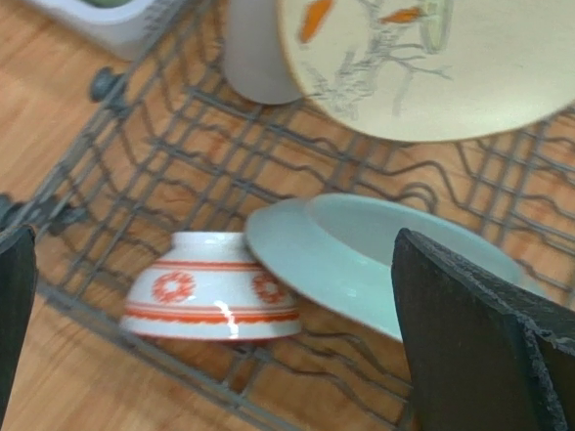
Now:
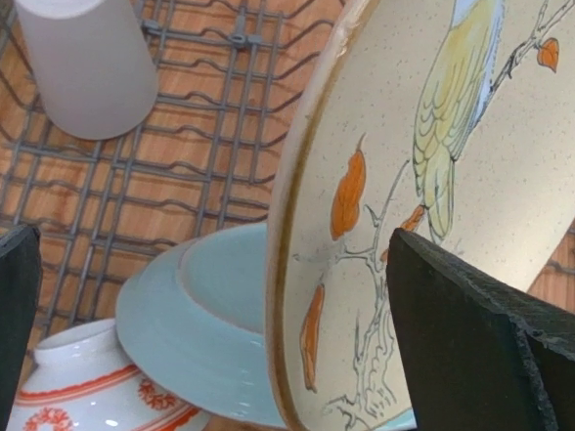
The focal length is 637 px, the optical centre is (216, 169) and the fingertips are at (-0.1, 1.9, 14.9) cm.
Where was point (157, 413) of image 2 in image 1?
[263, 304]
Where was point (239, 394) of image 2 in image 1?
[342, 294]
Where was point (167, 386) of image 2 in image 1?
[285, 279]
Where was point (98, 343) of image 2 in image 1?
[229, 240]
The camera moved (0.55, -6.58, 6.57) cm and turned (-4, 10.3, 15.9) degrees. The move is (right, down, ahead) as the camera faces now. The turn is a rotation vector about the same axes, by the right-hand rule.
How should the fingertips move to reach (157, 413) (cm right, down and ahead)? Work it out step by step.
Match in image 1: (263, 304)
Lens distortion: small
With the camera's turn undone = (263, 304) rotated by (4, -10.3, -15.9) degrees = (178, 256)
Disparity in y = 256 − 413 = -157 px
Pixels from centre = 256 − 169 = 87 px
Depth = (focal length × move down − pixels from centre × move ahead) ÷ disparity = (637 × (-6.58) − 87 × 6.57) ÷ (-157) = (-4191.46 − 571.59) ÷ (-157) = -4763.05 ÷ (-157) = 30.3 cm
Right of the camera = (x − centre x) × depth ÷ focal length = (157 − 216) × 30.3 ÷ 637 = -2.8 cm
Down from the camera = (y − centre y) × depth ÷ focal length = (413 − 169) × 30.3 ÷ 637 = 11.6 cm
Offset = (right, down, depth) − fingertips = (-2.8, 11.6, 30.3) − (-0.1, 1.9, 14.9) = (-2.7, 9.7, 15.4) cm
If I closed now, would that point be between the fingertips? no
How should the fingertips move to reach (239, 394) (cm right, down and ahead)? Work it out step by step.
Match in image 1: (342, 294)
Lens distortion: small
With the camera's turn undone = (342, 294) rotated by (4, -10.3, -15.9) degrees = (249, 224)
Disparity in y = 224 − 394 = -170 px
Pixels from centre = 224 − 169 = 55 px
Depth = (focal length × move down − pixels from centre × move ahead) ÷ disparity = (637 × (-6.58) − 55 × 6.57) ÷ (-170) = (-4191.46 − 361.35) ÷ (-170) = -4552.81 ÷ (-170) = 26.8 cm
Right of the camera = (x − centre x) × depth ÷ focal length = (239 − 216) × 26.8 ÷ 637 = 1.0 cm
Down from the camera = (y − centre y) × depth ÷ focal length = (394 − 169) × 26.8 ÷ 637 = 9.5 cm
Offset = (right, down, depth) − fingertips = (1.0, 9.5, 26.8) − (-0.1, 1.9, 14.9) = (1.1, 7.6, 11.9) cm
If I closed now, would that point be between the fingertips? no
